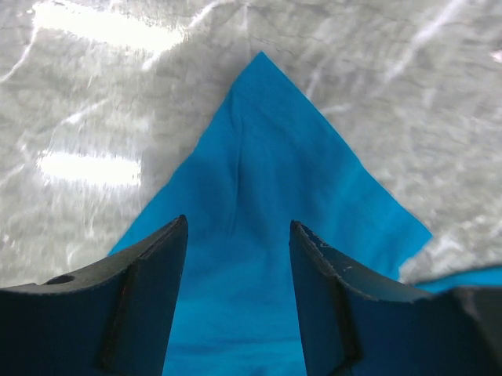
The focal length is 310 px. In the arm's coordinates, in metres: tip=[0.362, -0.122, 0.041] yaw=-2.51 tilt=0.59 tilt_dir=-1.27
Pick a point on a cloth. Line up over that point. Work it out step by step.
Cloth: pixel (269, 164)
Spot straight below the gripper: (229, 205)
Gap right in the picture ≈ 0.022 m
Gap up in the picture ≈ 0.023 m
Picture right, in the arm's axes = (cos(yaw), sin(yaw)) = (cos(-2.51), sin(-2.51)) = (-0.807, -0.590)
Picture up, in the arm's axes = (-sin(yaw), cos(yaw)) = (0.590, -0.807)
Move = gap right × picture right + gap up × picture up = 0.022 × (-0.807, -0.590) + 0.023 × (0.590, -0.807) = (-0.004, -0.032) m
New position = tip + move = (0.362, -0.122) + (-0.004, -0.032) = (0.358, -0.154) m
Length of the move = √((-0.004)² + (-0.032)²) = 0.032 m
Lined up before moving (within 0.02 m)? 0.032 ≥ 0.02, so no
